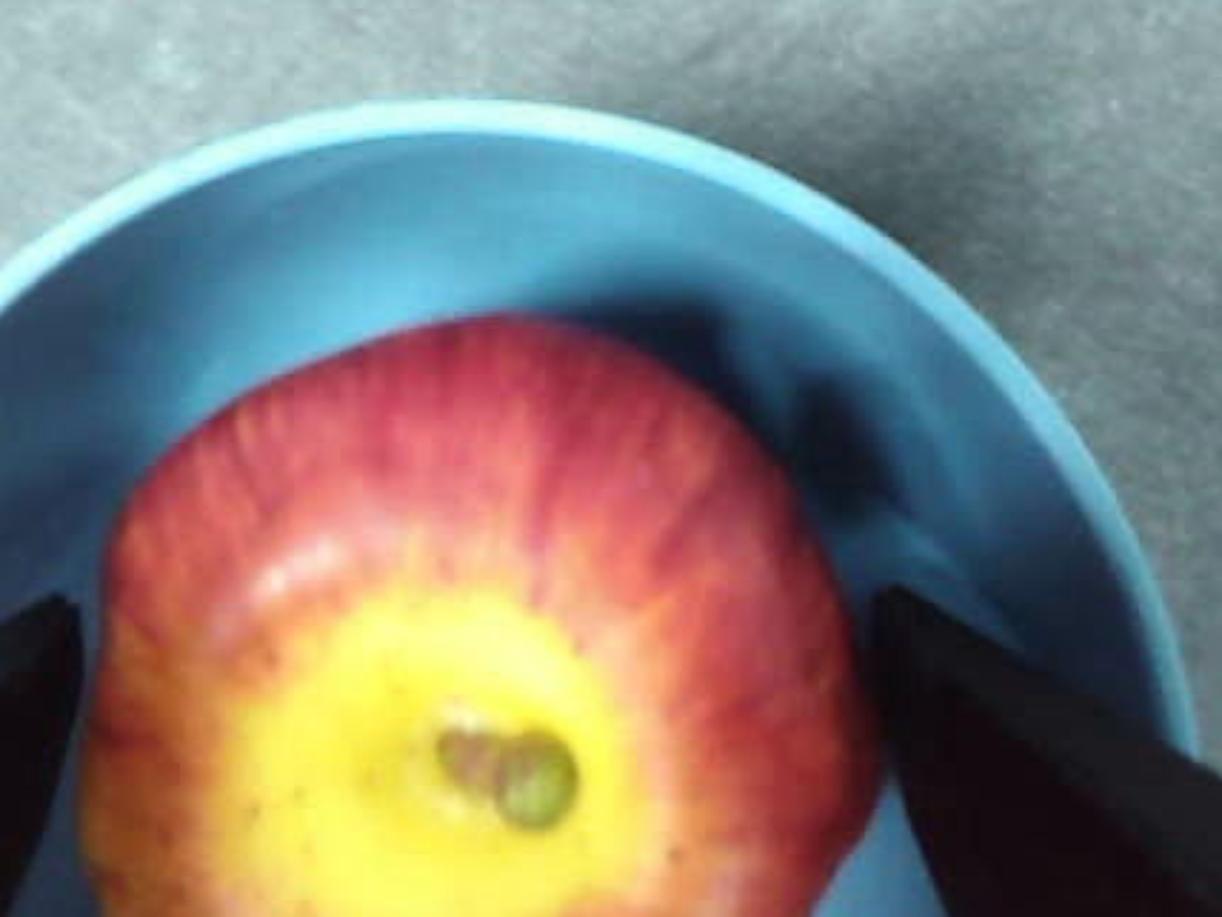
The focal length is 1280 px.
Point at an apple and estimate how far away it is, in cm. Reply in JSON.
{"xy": [483, 715], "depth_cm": 9.7}
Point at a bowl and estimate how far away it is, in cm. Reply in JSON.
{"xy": [292, 241], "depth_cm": 12.8}
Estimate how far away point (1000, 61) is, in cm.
16.4
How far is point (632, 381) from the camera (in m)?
0.103
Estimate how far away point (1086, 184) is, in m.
0.161
